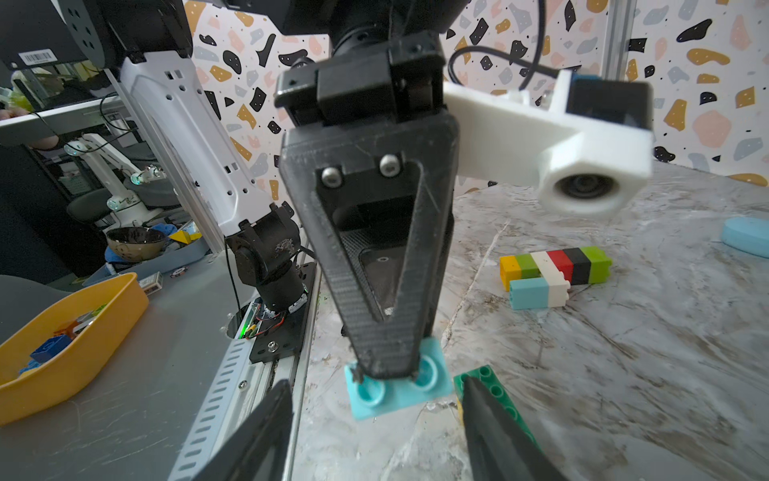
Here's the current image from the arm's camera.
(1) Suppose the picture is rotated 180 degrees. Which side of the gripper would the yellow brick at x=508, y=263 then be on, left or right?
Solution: Left.
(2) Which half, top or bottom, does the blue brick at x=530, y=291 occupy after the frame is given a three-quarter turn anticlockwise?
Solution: Bottom.
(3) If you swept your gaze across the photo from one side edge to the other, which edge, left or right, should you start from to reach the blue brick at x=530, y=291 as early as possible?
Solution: Right.
